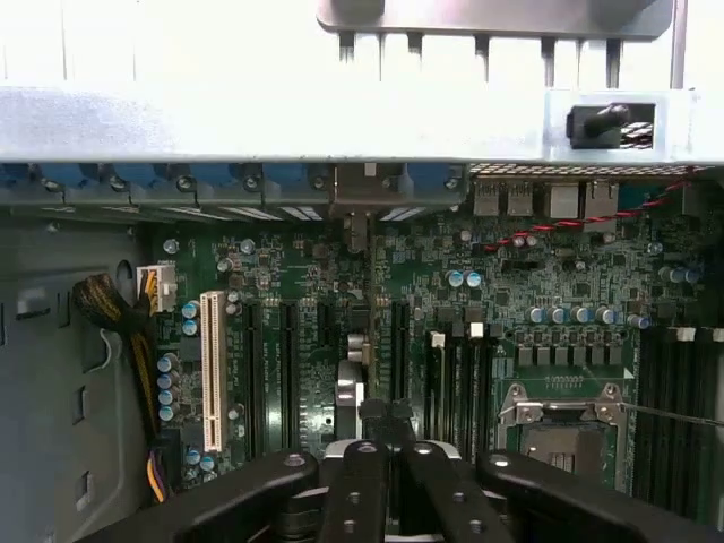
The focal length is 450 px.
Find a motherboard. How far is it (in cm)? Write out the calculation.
Position in the image: (509, 342)
Opposite edges: (157, 336), (644, 342)
Size in the image = sqrt((644 - 157)**2 + (342 - 336)**2) = 487 px
Real size ~ 27.6 cm
Depth = focal length * real size / size in the image = 450 * 27.6 / 487 = 25.5 cm
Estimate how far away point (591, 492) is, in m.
0.090
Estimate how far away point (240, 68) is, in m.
0.255
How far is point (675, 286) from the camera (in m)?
0.252
